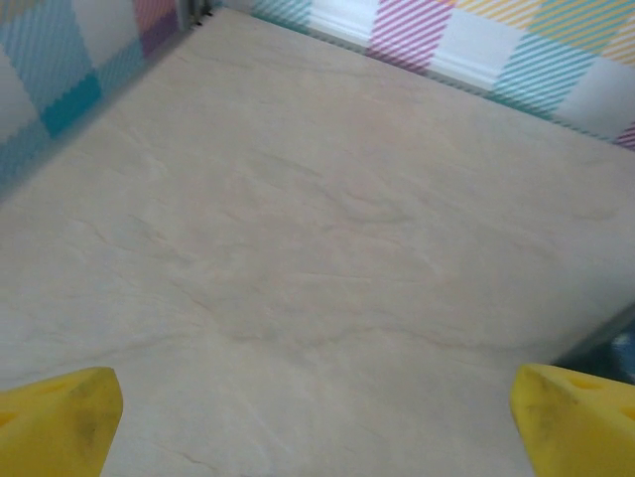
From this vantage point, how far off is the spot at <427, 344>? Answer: Around 30.7 centimetres
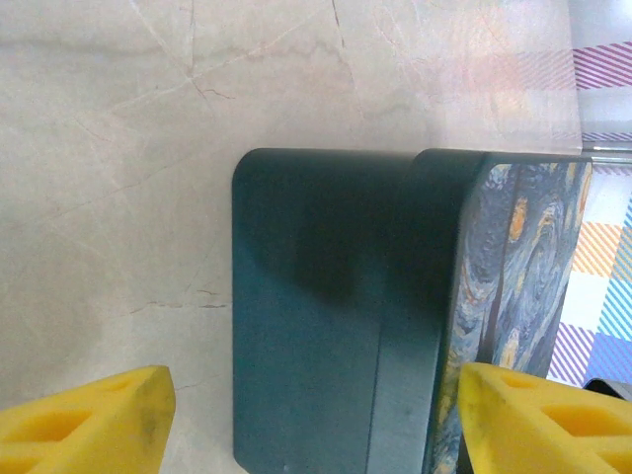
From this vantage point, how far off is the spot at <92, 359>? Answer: Around 10.1 centimetres
